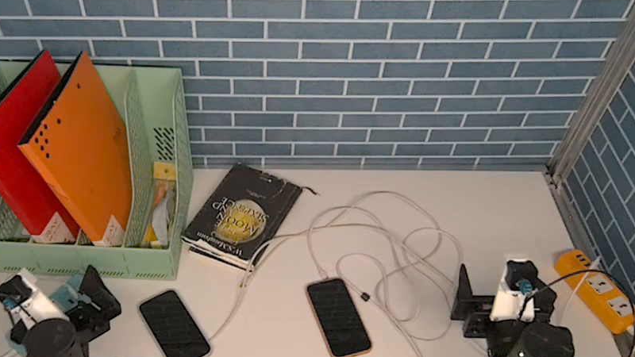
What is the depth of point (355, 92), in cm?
112.0
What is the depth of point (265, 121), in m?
1.178
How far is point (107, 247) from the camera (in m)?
1.006
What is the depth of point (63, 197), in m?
0.915
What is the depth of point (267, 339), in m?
0.976
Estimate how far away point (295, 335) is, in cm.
97.8
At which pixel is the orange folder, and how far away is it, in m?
(86, 143), 1.005 m
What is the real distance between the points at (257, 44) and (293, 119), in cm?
19.1
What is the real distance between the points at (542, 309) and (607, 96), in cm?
57.1
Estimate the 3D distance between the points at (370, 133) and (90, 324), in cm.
69.6
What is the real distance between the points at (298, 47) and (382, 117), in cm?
24.1
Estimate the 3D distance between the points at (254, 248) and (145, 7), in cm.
45.6
